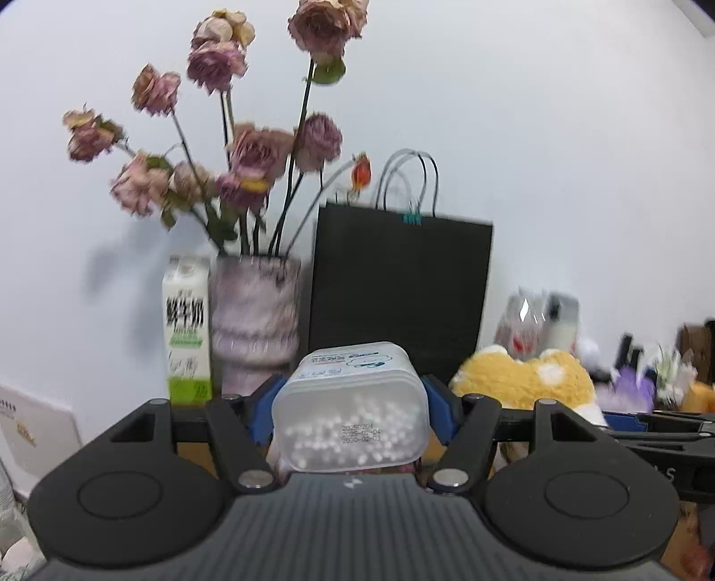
Is it the point at (x=507, y=303) or the point at (x=292, y=312) that's closer to the camera? -> point at (x=292, y=312)
How much depth separates the point at (x=237, y=450) from the point at (x=472, y=149), in inches? Just the number. -> 19.0
is the point at (x=258, y=293) nearer to camera compared to the point at (x=302, y=192)
(Y/N) -> Y
the camera and the point at (x=77, y=287) more than 47 inches apart? (Y/N) -> N
